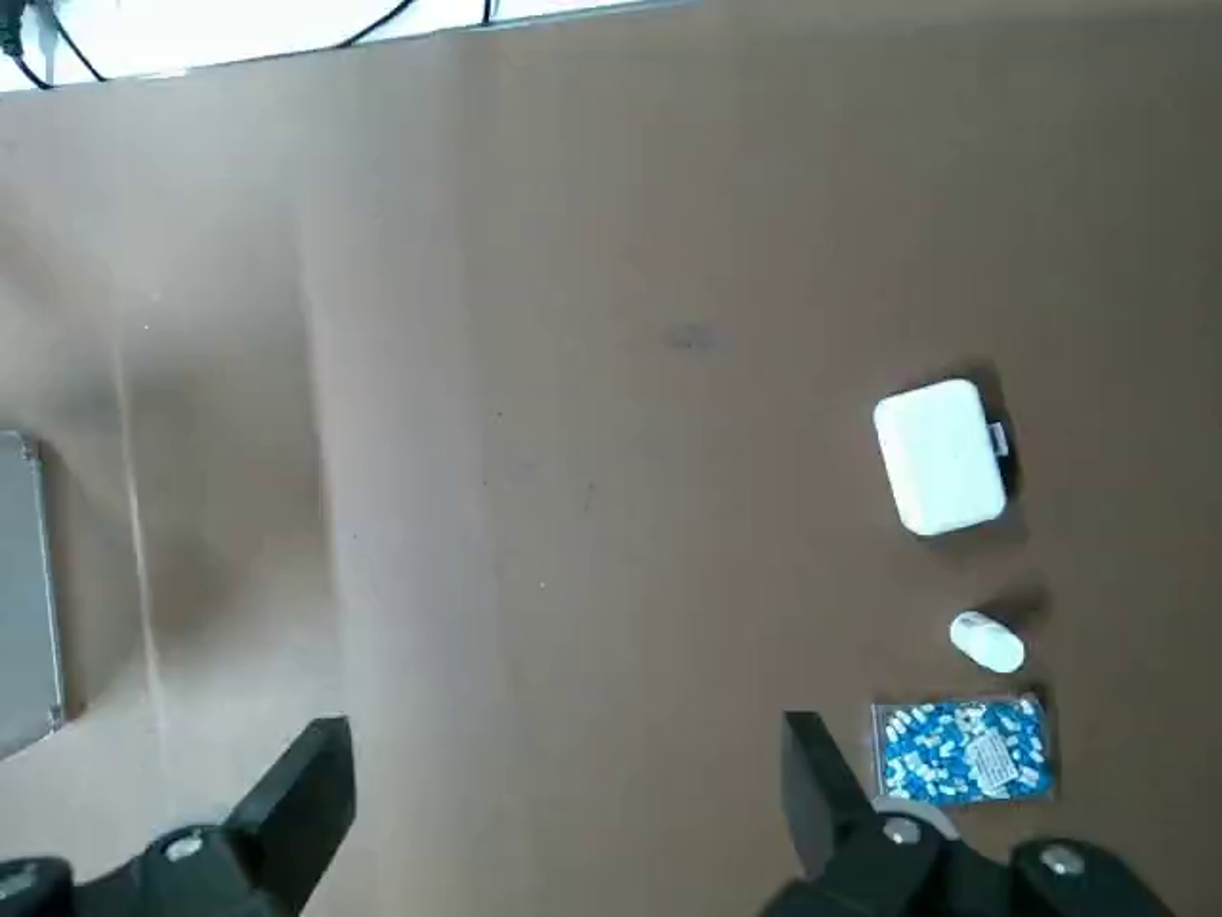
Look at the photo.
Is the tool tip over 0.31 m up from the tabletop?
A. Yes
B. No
A

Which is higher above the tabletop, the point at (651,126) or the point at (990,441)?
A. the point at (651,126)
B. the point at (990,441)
B

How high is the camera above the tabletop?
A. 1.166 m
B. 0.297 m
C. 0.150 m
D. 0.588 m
D

